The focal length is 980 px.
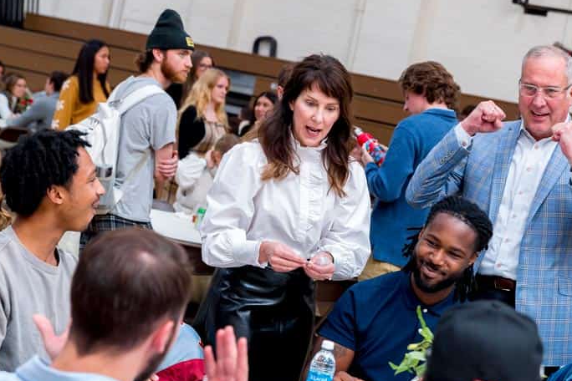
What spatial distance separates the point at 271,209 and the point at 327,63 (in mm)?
521

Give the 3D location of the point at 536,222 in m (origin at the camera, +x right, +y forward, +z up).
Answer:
(0.85, 3.33, -0.11)

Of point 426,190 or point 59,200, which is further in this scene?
point 426,190

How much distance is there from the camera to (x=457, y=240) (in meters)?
3.15

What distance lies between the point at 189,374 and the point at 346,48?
9063 millimetres

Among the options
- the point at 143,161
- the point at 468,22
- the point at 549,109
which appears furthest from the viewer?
the point at 468,22

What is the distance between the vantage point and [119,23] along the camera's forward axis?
12620 millimetres

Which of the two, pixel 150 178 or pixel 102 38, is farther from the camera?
pixel 102 38

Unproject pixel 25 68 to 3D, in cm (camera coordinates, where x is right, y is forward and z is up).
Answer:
(-328, 1245, 154)

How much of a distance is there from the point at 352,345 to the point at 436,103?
1.67 m

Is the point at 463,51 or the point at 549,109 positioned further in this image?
the point at 463,51

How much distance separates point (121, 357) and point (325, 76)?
186 cm

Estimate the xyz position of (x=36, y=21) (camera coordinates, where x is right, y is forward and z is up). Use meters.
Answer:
(-3.25, 12.87, 2.20)

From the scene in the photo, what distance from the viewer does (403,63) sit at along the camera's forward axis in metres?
11.4

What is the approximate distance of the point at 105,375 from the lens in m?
1.52

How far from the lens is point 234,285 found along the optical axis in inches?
127

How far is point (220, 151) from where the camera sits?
5956 millimetres

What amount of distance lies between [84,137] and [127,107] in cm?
66

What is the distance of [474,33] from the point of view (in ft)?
36.4

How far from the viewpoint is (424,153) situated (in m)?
4.33

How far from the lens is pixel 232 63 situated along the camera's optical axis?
1151cm

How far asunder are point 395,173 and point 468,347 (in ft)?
9.62

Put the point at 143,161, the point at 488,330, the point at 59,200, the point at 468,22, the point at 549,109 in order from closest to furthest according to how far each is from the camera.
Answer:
1. the point at 488,330
2. the point at 59,200
3. the point at 549,109
4. the point at 143,161
5. the point at 468,22
